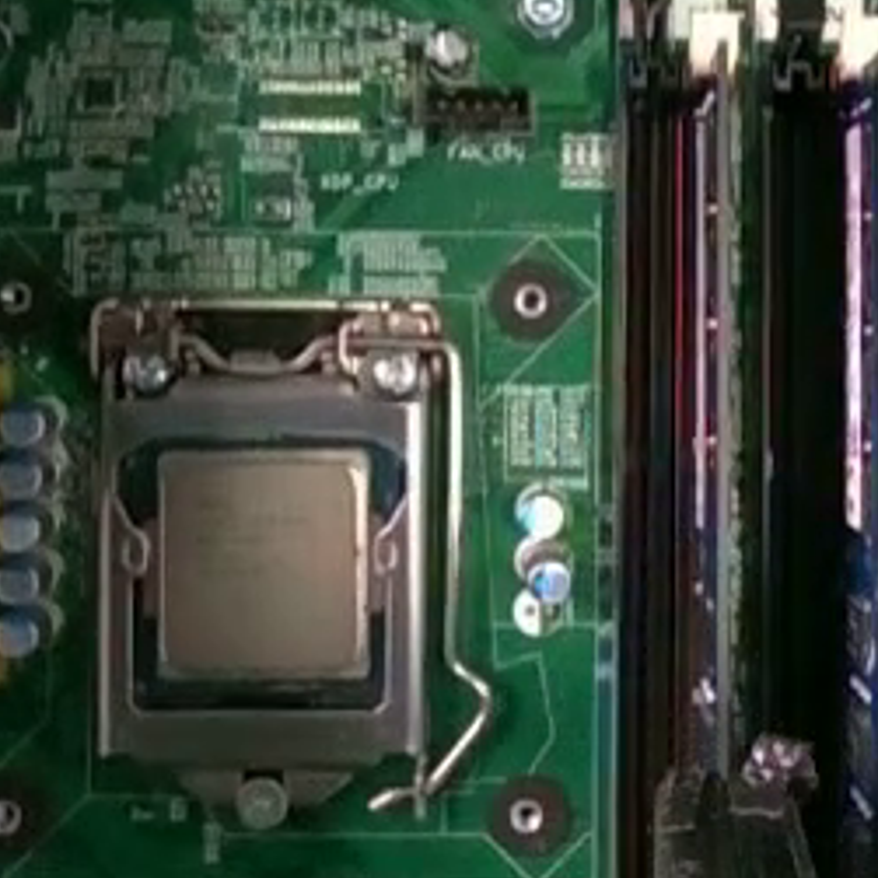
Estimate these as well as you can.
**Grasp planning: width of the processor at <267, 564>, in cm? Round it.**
3 cm

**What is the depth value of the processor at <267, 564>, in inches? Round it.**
8 in

